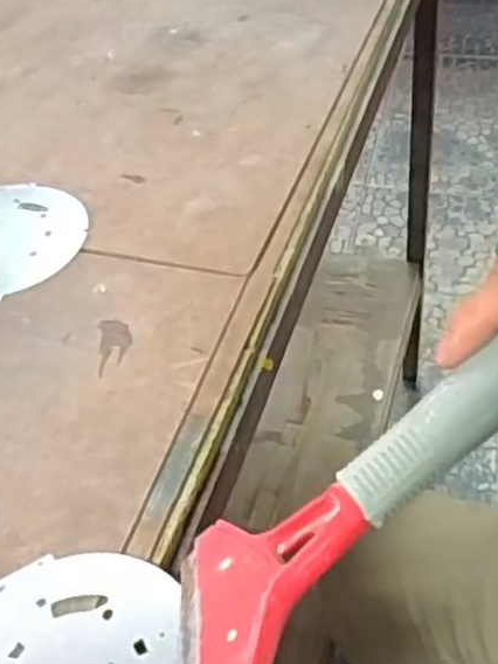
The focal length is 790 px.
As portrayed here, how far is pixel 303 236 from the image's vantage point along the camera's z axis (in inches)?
17.81

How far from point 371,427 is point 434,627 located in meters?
0.421

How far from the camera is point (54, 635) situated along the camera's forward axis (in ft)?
0.971

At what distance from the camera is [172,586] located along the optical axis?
0.997 ft

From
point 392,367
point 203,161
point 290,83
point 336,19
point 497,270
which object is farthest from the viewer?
point 392,367

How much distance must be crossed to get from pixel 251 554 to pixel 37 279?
21.6 centimetres

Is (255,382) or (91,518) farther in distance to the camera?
(255,382)

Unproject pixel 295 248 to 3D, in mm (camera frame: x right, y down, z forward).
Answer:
(26, -48, 443)

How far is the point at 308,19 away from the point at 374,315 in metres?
0.525

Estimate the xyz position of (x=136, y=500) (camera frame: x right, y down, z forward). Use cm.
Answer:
(-4.6, 6.7, 33.0)

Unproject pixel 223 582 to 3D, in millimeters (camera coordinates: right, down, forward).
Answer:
(-9, 84, 282)

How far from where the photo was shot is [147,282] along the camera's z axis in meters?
0.422

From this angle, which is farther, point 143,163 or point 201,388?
point 143,163

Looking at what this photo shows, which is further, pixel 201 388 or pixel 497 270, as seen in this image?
pixel 201 388

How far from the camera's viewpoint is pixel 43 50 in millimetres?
618

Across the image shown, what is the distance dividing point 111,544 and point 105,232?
0.198 m

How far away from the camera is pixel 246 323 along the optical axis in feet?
1.308

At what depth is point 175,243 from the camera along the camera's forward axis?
1.447 feet

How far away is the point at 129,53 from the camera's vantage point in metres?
0.604

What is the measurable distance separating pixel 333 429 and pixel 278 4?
511 millimetres

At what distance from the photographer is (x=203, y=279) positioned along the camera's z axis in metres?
0.417

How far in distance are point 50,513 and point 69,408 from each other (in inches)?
2.14

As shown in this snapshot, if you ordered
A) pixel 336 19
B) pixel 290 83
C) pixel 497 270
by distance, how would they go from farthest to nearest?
pixel 336 19 > pixel 290 83 > pixel 497 270
